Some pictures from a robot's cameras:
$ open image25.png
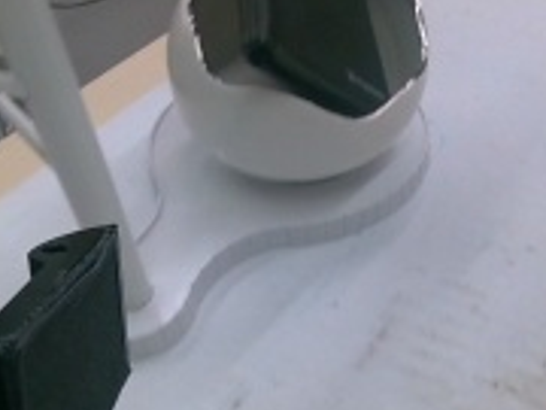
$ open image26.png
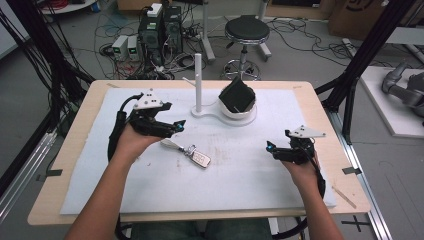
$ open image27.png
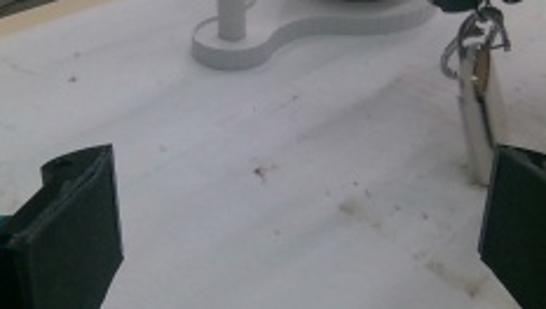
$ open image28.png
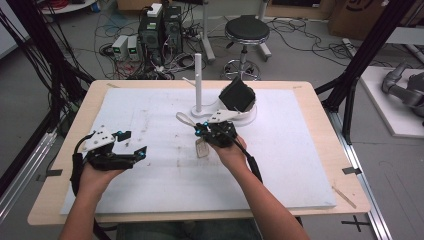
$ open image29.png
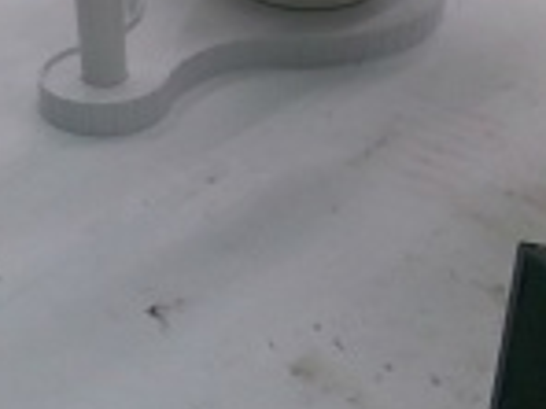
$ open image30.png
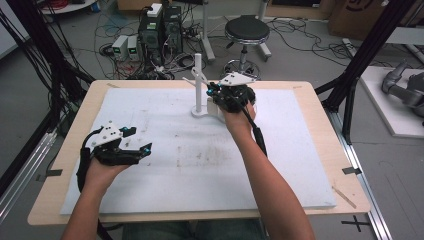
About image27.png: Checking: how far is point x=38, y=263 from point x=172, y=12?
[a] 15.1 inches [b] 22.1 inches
a
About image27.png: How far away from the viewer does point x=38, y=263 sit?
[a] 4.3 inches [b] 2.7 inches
b
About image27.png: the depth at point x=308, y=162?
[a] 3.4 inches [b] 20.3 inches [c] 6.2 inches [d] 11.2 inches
d
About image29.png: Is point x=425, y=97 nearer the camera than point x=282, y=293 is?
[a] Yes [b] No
b
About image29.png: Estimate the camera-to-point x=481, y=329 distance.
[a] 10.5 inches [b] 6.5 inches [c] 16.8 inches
a
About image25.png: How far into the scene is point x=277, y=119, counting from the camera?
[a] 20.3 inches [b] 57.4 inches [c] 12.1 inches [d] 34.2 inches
c
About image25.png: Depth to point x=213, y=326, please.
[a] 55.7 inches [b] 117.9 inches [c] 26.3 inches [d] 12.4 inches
d
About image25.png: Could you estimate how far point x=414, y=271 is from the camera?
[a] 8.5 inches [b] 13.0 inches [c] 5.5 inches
b
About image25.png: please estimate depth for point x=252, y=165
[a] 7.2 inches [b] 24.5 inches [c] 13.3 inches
c
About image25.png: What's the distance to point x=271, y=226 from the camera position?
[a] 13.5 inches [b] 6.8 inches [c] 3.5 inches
a
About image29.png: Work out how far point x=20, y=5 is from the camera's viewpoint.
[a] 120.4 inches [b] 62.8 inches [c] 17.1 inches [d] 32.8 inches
c
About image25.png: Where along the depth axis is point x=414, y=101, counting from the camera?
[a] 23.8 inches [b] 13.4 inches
b
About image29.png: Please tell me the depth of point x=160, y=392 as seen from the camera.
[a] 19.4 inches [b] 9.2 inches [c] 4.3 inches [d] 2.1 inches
b
